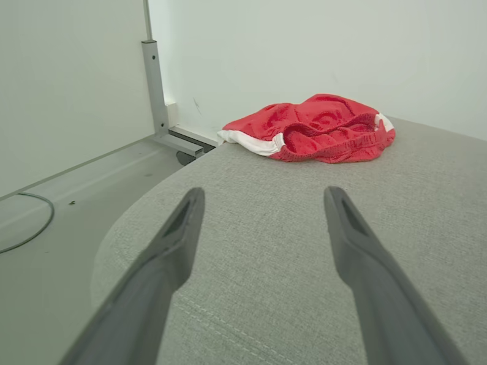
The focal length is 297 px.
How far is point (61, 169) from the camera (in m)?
0.790
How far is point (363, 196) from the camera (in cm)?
31.2
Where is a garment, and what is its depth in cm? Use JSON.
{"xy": [311, 130], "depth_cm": 39.7}
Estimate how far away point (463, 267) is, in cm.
24.0
